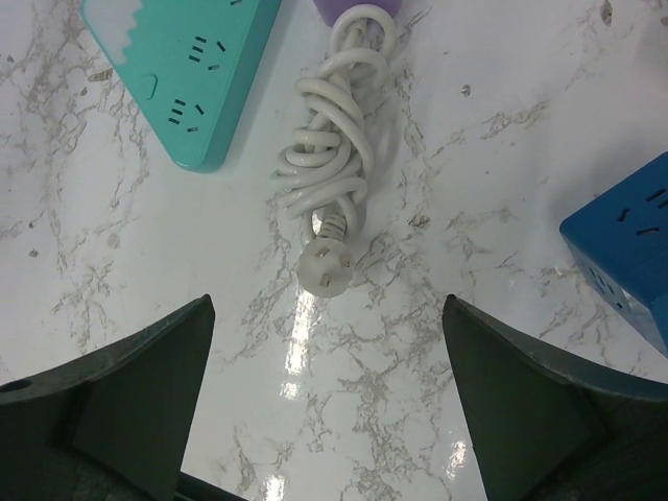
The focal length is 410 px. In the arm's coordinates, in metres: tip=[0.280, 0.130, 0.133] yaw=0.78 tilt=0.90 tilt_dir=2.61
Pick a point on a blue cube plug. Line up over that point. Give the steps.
Blue cube plug: pixel (616, 235)
Where the gripper would land: (387, 282)
Error right in the image ≈ 0.112 m
Error up in the image ≈ 0.027 m
Image right, in the arm's axes = (cos(yaw), sin(yaw)) = (cos(0.78), sin(0.78)) = (0.711, 0.703)
Image up, in the arm's axes = (-sin(yaw), cos(yaw)) = (-0.703, 0.711)
Move = error right × image right + error up × image up = 0.112 × (0.711, 0.703) + 0.027 × (-0.703, 0.711) = (0.061, 0.098) m
Target = tip + move = (0.280, 0.130) + (0.061, 0.098) = (0.341, 0.228) m
Distance to move = √(0.061² + 0.098²) = 0.115 m
Already lined up (within 0.02 m)? 0.115 ≥ 0.02, so no
